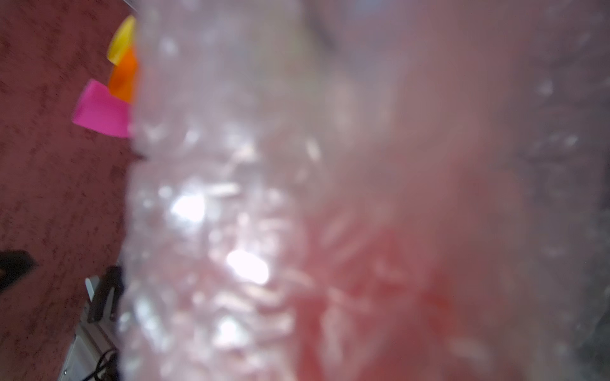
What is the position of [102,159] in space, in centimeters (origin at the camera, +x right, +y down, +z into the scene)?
(-50.8, -6.5, 54.6)

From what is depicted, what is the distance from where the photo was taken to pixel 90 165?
1.730 feet

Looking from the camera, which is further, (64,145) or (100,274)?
(100,274)

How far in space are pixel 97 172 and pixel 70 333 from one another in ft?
1.232

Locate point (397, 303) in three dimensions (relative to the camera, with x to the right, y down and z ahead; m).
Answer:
(0.038, 0.042, 0.083)

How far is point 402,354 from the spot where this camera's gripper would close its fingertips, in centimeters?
4.2

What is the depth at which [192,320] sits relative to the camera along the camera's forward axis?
9.5 cm

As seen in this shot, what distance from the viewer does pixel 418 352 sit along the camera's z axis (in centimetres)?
6.9

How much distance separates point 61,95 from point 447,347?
75.2 cm

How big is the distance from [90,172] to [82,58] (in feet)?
0.820

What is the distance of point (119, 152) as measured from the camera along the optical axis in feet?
1.875

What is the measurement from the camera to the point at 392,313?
8.8cm

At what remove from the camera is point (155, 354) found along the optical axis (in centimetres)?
16.5

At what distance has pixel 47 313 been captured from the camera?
493 millimetres

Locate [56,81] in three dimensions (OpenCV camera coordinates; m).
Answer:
(-0.538, -0.215, 0.467)

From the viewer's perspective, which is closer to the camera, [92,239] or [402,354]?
[402,354]

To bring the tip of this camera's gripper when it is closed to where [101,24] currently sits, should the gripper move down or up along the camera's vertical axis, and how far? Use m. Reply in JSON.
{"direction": "up", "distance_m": 0.420}

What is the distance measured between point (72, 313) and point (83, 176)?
1.041 feet

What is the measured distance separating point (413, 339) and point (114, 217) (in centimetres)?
74.3

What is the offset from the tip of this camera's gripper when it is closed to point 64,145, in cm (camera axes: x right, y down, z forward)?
(-54.2, -13.8, 39.2)

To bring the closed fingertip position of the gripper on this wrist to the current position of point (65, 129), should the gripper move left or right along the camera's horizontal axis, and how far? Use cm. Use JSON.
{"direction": "left", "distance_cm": 53.8}

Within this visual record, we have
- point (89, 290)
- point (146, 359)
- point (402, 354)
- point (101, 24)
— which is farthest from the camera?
point (101, 24)

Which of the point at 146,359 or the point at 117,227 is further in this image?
the point at 117,227

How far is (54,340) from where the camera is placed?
1.653 ft

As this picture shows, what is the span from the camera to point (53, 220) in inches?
19.20

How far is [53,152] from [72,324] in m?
0.391

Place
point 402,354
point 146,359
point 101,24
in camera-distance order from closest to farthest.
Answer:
point 402,354, point 146,359, point 101,24
